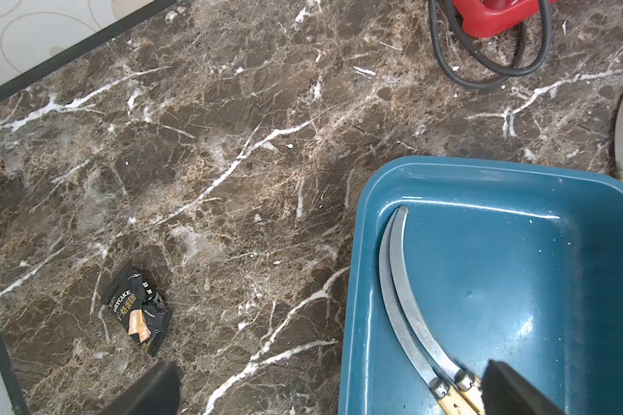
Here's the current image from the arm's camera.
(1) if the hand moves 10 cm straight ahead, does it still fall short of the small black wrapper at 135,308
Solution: yes
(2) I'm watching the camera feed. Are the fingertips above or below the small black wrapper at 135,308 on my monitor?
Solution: below
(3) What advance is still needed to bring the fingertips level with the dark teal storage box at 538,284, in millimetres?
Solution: around 181 mm
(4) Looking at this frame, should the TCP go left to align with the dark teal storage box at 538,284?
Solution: no
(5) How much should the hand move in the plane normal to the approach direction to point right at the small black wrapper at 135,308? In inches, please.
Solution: 7.6 in to the left; 5.4 in down
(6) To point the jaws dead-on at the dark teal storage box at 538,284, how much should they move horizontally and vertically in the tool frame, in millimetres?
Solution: 210 mm to the right; 123 mm down
